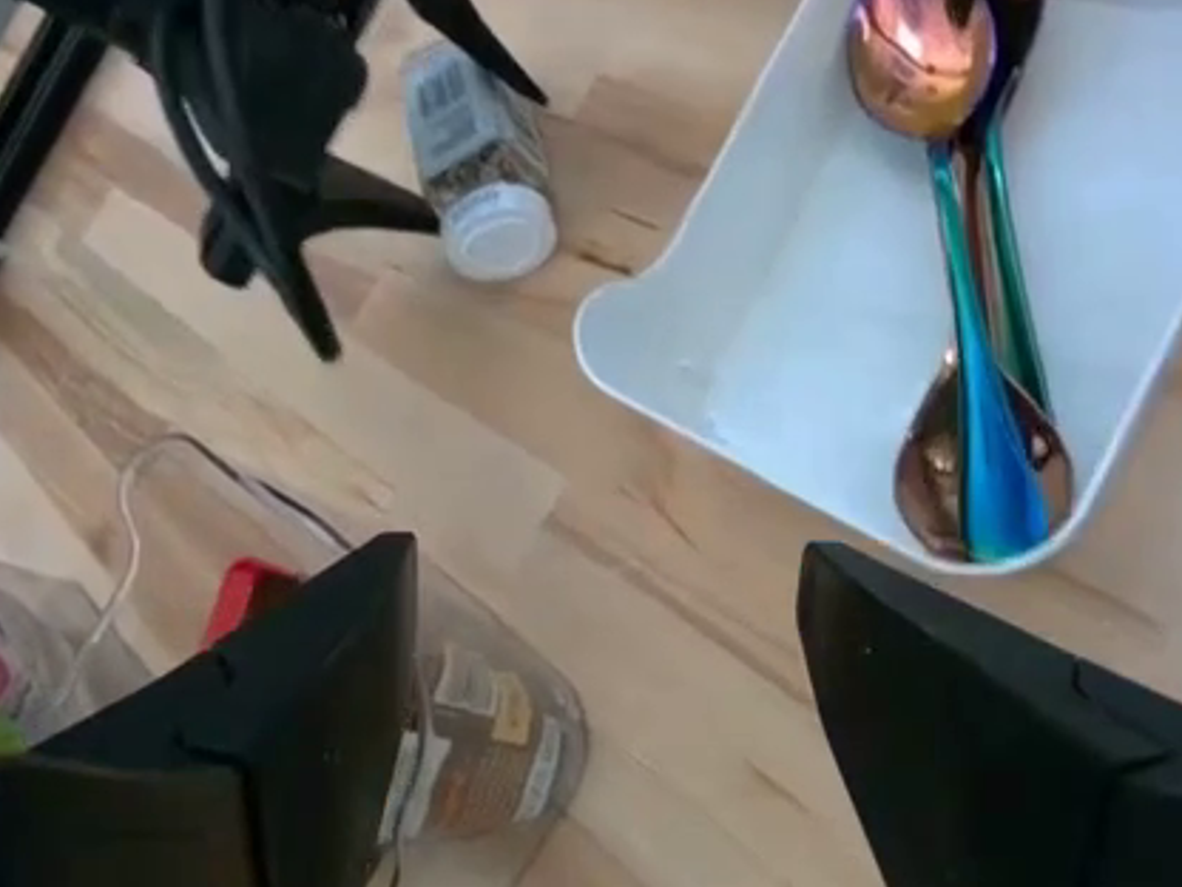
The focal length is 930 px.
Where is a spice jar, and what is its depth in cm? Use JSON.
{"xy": [478, 146], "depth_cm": 36.6}
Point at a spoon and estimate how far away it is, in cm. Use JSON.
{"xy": [919, 21], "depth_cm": 27.6}
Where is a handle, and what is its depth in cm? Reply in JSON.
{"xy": [1001, 498], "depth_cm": 22.3}
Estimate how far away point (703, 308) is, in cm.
31.2
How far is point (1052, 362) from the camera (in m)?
0.268
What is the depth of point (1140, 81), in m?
0.278
